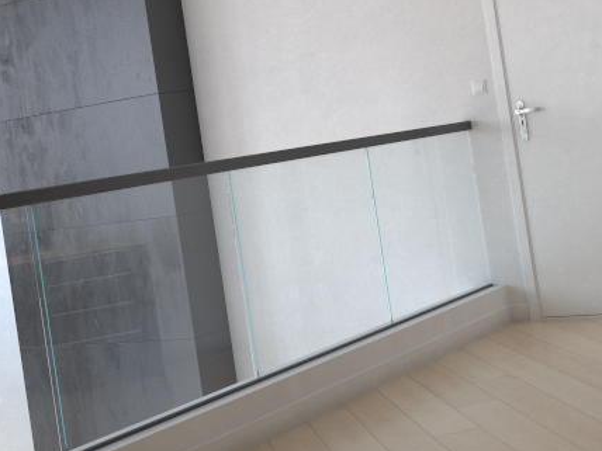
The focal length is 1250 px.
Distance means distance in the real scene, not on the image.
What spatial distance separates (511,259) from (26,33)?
138 inches

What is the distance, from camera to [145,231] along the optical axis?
15.3ft

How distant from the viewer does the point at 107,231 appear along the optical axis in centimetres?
451

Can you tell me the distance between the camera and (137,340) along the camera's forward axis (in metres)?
4.59

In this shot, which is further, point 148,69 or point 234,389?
point 148,69

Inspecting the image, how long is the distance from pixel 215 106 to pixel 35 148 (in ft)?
4.18

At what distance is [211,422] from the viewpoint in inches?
186

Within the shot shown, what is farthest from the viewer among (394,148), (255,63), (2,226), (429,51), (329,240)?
(255,63)

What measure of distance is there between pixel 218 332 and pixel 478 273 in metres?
2.10

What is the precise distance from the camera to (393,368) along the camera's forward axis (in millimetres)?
5691

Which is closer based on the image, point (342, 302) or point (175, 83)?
point (342, 302)

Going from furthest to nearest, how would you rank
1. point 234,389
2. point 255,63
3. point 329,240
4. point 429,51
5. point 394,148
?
point 255,63
point 429,51
point 394,148
point 329,240
point 234,389

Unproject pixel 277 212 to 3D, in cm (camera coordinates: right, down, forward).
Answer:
(-9, -5, 528)

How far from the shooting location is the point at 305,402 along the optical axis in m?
5.16

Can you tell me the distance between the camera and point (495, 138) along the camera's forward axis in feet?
21.5

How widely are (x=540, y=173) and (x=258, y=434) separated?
2326 mm

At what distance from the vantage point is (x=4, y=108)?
827cm

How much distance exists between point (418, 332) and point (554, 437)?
169 centimetres

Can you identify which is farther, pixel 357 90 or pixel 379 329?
pixel 357 90

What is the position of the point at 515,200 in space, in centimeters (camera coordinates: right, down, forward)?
(113, -13, 653)

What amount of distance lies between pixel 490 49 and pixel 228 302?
2315 mm

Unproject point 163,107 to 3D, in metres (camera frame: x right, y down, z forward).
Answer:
(-0.81, -0.70, 7.51)

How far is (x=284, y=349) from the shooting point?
5252 millimetres
